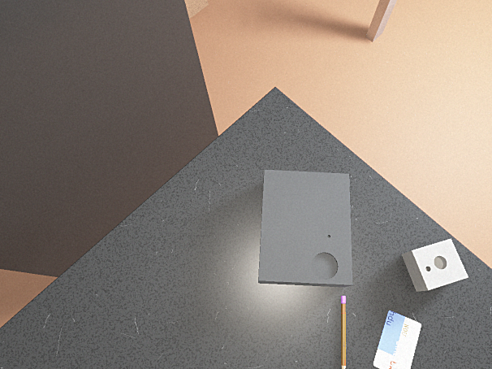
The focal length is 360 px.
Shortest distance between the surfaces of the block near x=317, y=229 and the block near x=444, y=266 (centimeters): 9.8 centimetres
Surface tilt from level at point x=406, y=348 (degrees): 0°
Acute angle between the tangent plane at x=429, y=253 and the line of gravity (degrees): 90°
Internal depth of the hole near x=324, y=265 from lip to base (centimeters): 0.5 centimetres
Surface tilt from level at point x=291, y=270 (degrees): 0°
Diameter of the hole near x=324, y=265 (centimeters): 4.0 centimetres
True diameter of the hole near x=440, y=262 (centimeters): 2.1 centimetres
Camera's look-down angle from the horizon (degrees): 71°
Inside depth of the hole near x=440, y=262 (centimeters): 1.3 centimetres
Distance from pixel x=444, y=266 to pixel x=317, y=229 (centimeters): 20.8 centimetres
